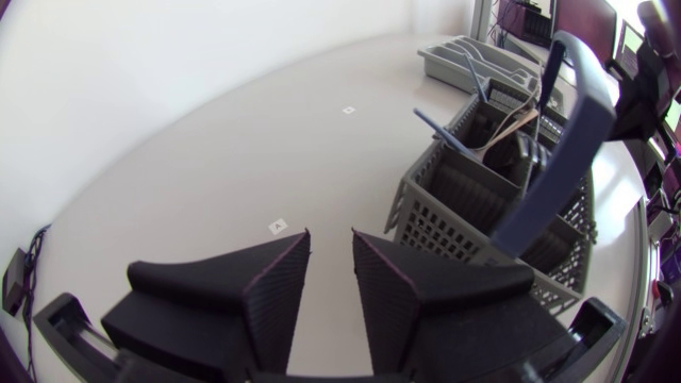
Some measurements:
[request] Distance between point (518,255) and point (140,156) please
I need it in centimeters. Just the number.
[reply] 56.3
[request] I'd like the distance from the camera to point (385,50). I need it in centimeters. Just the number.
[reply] 59.7
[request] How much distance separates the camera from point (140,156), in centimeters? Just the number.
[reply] 37.7
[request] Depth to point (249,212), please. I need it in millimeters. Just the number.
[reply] 276
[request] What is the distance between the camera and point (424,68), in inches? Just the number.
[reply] 20.1
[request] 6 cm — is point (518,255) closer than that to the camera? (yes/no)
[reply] No.
